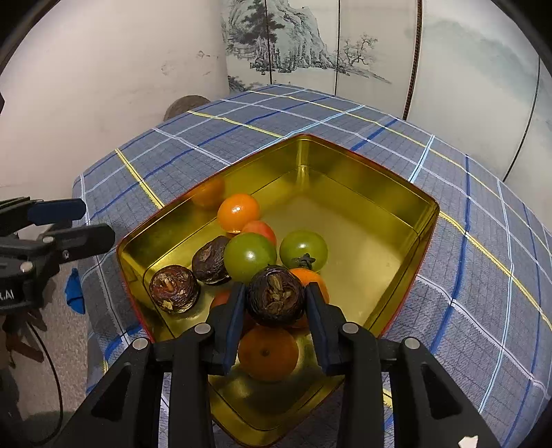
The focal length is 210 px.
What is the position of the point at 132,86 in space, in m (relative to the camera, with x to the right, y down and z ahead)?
(-0.999, -1.039, 0.963)

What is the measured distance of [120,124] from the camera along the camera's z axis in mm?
1069

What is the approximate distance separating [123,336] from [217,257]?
0.117 metres

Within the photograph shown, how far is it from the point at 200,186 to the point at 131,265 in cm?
9.2

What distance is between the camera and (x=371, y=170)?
0.198 metres

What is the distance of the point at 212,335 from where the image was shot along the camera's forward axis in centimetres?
7.3

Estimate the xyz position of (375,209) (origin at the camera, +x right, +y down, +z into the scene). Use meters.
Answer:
(0.112, -0.027, 0.216)

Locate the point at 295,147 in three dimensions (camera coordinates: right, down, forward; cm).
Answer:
(2.5, -10.3, 23.7)

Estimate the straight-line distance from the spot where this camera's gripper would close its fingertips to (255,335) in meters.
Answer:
0.030

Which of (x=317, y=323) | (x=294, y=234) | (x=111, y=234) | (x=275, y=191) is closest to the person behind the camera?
(x=317, y=323)

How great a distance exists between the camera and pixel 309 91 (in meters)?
0.546

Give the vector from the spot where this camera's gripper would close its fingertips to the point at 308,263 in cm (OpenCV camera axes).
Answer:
(2.3, -1.5, 1.8)

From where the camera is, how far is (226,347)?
0.069m

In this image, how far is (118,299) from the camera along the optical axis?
158 millimetres

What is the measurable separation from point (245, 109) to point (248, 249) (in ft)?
1.444

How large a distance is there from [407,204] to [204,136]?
35.1 cm

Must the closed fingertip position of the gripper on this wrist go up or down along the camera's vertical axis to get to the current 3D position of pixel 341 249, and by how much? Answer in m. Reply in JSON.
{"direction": "up", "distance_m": 0.022}

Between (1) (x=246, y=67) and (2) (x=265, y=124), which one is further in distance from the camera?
(1) (x=246, y=67)

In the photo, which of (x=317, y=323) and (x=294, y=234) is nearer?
(x=317, y=323)

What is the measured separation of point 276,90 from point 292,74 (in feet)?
2.436

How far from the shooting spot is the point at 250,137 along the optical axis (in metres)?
0.335

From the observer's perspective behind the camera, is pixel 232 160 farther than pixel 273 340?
Yes

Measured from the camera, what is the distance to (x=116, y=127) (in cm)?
105.4

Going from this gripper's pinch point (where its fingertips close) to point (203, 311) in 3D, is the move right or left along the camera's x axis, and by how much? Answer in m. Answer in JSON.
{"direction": "left", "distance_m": 0.058}

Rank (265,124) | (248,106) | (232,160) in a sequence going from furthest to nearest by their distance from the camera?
(248,106)
(265,124)
(232,160)

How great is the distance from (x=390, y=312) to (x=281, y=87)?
28.70 inches

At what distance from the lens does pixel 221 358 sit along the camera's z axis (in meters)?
0.064
